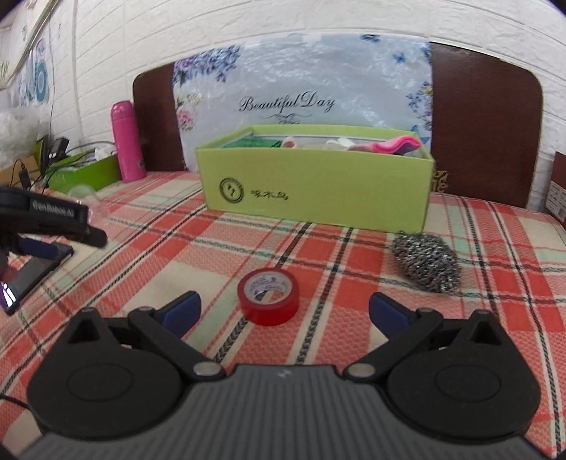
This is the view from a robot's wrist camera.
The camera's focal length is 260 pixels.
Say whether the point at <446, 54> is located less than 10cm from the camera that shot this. No.
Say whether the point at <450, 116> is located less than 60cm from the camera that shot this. Yes.
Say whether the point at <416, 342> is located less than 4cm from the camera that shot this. No.
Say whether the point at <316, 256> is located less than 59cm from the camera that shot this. Yes.
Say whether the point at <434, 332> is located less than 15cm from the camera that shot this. Yes.
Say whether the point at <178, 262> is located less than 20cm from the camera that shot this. No.
